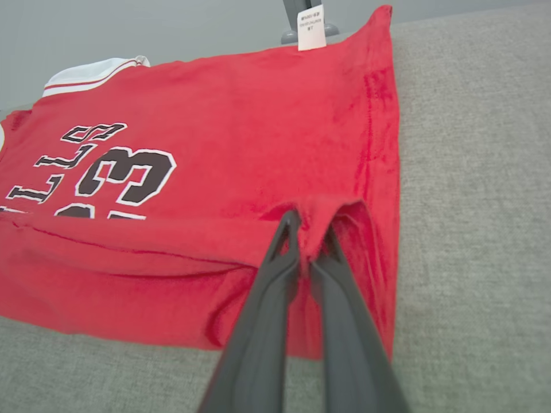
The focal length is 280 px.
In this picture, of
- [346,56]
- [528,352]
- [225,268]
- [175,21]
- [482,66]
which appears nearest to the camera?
[528,352]

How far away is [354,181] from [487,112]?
0.280ft

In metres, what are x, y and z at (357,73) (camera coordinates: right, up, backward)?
(0.052, 0.085, -0.173)

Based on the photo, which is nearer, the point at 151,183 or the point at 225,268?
the point at 225,268

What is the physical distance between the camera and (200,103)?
0.226 meters

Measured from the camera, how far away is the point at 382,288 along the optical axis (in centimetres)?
10.6

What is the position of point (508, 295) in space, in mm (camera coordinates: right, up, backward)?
(87, -34, -94)

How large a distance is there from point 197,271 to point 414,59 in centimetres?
19.5

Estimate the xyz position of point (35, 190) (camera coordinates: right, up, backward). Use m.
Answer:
(-0.181, 0.012, -0.227)

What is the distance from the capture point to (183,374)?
0.394ft

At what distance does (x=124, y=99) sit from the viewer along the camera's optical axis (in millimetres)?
274

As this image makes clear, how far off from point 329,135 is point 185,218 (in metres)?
0.093

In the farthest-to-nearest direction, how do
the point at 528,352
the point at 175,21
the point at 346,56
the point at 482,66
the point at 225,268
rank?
the point at 175,21, the point at 346,56, the point at 482,66, the point at 225,268, the point at 528,352

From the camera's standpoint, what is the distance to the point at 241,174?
16.7cm

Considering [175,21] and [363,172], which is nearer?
[363,172]

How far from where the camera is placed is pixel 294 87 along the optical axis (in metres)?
0.201

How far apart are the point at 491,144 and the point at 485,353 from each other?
9.8 cm

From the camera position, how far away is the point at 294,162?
159 millimetres

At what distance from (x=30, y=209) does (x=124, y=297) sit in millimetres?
130

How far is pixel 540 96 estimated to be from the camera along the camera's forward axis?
0.135m

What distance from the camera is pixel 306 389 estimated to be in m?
0.102

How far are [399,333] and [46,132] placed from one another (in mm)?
340
